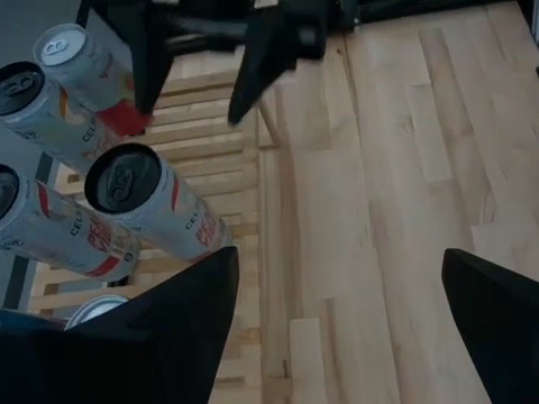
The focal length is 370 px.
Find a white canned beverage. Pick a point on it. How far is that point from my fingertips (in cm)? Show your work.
Where the fingertips would meet: pixel (350, 269), depth: about 11.0 cm
White canned beverage: pixel (16, 217), depth: about 24.1 cm
Forward = object depth - fingertip depth = 24.1 - 11.0 = 13.1 cm
Right of the fingertips: about -21.2 cm
Down from the fingertips: about -1.1 cm
Distance = sqrt(forward^2 + right^2 + down^2) = sqrt(13.1^2 + (-21.2)^2 + (-1.1)^2) = 24.9 cm
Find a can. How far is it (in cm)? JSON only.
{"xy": [75, 60], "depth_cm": 34.3}
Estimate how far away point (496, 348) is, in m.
0.084
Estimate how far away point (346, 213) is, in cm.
55.3
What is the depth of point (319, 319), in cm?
49.6
